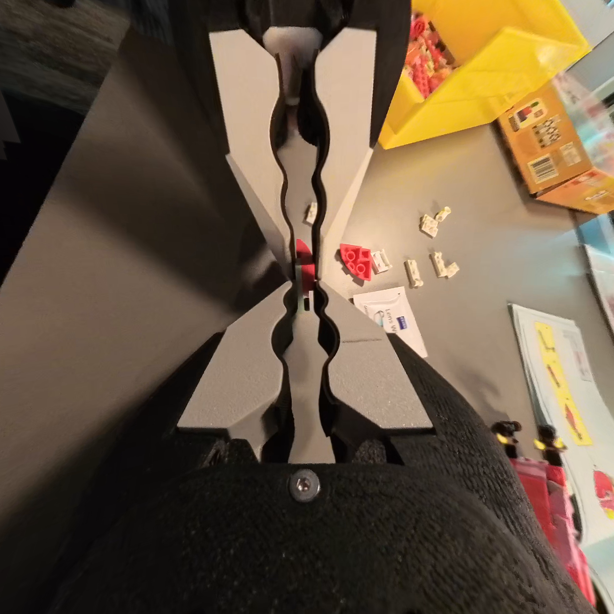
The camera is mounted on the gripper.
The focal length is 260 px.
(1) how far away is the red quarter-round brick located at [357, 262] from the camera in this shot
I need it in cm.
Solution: 18
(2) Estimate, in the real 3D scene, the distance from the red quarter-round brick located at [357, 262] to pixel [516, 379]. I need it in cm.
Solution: 18
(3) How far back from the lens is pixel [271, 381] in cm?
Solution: 8
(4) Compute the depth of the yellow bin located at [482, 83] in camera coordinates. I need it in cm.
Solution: 21
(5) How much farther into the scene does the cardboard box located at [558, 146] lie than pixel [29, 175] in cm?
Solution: 14
